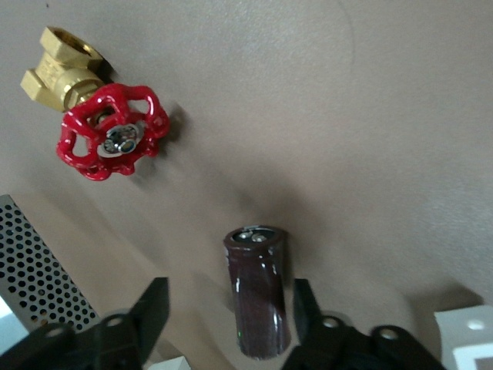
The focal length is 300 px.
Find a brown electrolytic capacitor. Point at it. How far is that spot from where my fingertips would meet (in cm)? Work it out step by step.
Where the fingertips would meet: at (230, 301), depth ≈ 16.4 cm
Brown electrolytic capacitor: at (254, 247), depth ≈ 14.0 cm
Forward = object depth − fingertip depth = 14.0 − 16.4 = -2.4 cm
Right of the fingertips ≈ 1.3 cm
Down from the fingertips ≈ -3.5 cm
Straight-line distance = √(forward² + right² + down²) = √((-2.4)² + 1.3² + (-3.5)²) = 4.4 cm
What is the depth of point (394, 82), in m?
0.132
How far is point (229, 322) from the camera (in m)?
0.181
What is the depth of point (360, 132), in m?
0.140
